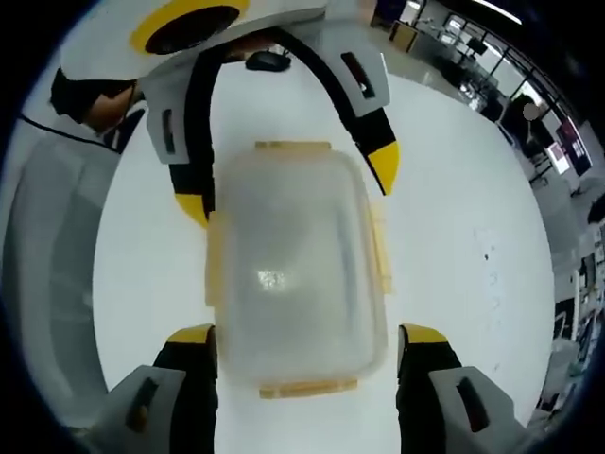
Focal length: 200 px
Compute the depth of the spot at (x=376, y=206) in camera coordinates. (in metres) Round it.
0.23 metres

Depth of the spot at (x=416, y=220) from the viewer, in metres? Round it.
0.23 metres

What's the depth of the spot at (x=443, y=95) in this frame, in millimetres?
421 millimetres

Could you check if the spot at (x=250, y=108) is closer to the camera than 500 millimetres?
Yes

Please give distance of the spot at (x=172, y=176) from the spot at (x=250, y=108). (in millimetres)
228 millimetres

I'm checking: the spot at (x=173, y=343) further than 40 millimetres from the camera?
Yes

